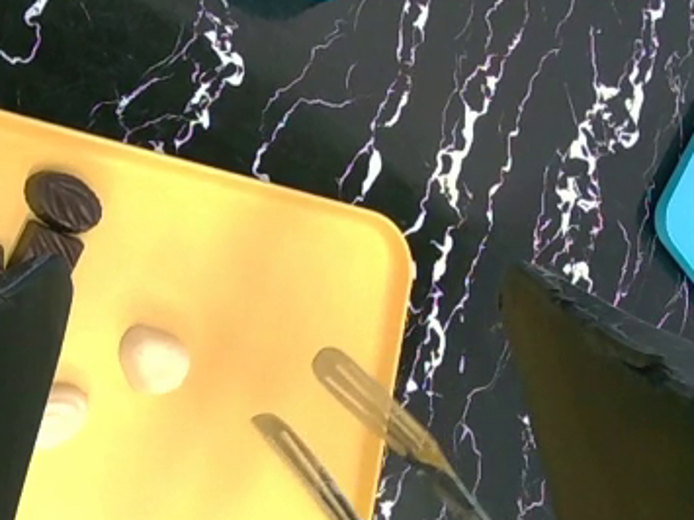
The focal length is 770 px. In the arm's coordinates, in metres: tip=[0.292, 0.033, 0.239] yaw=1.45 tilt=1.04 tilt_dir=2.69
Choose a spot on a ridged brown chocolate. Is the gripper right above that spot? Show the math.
Ridged brown chocolate: pixel (63, 202)
Going straight down, the gripper lands at: (46, 257)
Offset right in the image ~ 0.003 m
Offset up in the image ~ 0.025 m
Image right, in the arm's axes = (cos(yaw), sin(yaw)) = (cos(1.45), sin(1.45)) = (0.121, 0.993)
Image up, in the arm's axes = (-sin(yaw), cos(yaw)) = (-0.993, 0.121)
Move = offset right * image right + offset up * image up = 0.003 * (0.121, 0.993) + 0.025 * (-0.993, 0.121) = (-0.024, 0.006) m
Target = tip + move = (0.292, 0.033) + (-0.024, 0.006) = (0.268, 0.039) m
Distance to move = sqrt((-0.024)**2 + 0.006**2) = 0.025 m
Lined up (within 0.02 m)? 0.025 >= 0.02, so no
